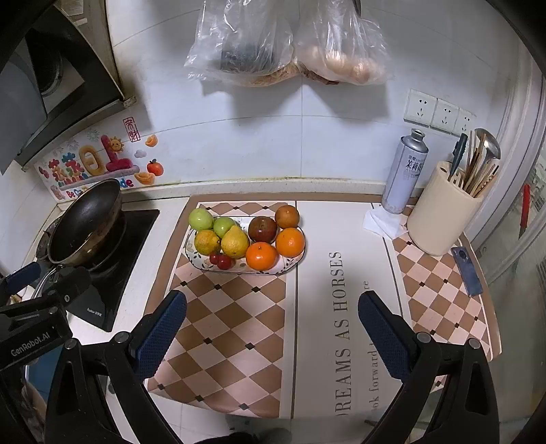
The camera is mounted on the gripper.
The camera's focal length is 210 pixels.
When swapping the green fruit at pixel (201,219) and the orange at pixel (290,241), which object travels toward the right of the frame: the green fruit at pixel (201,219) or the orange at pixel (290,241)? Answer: the green fruit
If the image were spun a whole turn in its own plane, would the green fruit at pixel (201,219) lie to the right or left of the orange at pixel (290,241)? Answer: left
